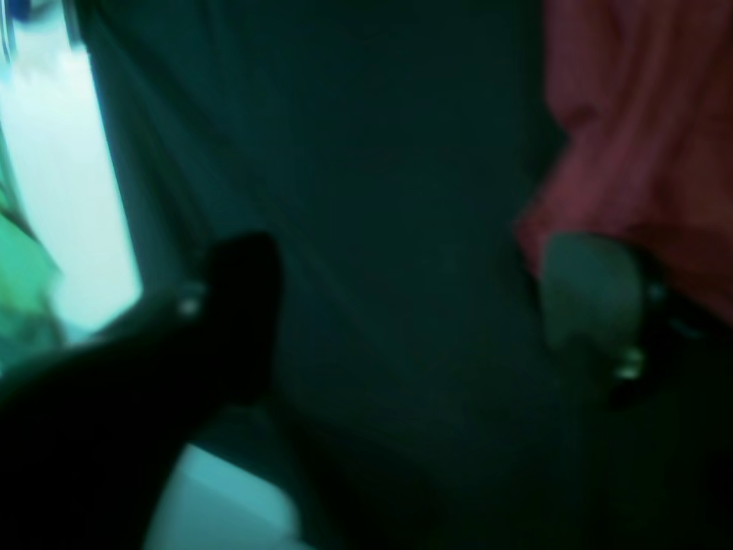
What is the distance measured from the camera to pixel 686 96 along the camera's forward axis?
0.155 m

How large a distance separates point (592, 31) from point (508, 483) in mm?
285

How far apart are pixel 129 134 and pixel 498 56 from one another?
32.2 cm

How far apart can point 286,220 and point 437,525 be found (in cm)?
28.4

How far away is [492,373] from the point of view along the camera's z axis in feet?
0.854

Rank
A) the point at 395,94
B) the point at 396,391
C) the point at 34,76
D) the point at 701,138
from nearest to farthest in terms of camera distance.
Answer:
the point at 701,138 < the point at 395,94 < the point at 396,391 < the point at 34,76

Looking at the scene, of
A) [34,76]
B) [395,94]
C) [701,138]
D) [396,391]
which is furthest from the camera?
[34,76]

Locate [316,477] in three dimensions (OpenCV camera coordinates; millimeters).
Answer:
(-49, 204, 426)

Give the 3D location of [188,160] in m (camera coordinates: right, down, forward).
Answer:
(-0.137, -0.090, 0.347)

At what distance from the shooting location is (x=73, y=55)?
1.257 feet

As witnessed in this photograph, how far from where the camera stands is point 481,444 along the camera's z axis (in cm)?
28.9

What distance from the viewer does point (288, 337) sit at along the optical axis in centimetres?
36.3

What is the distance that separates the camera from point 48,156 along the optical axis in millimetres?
471

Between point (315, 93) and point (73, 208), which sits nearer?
point (315, 93)

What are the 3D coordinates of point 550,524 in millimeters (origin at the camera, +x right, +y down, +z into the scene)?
(131, 179, 279)

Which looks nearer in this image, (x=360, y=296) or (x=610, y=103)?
(x=610, y=103)

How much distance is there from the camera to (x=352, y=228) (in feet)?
0.915

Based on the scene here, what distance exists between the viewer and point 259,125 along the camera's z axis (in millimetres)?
292

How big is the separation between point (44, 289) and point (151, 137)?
0.392 meters

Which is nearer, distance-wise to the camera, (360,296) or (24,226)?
(360,296)

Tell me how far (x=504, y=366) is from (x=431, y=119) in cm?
15.4

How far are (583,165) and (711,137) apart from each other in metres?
0.051

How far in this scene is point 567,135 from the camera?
18.5 cm
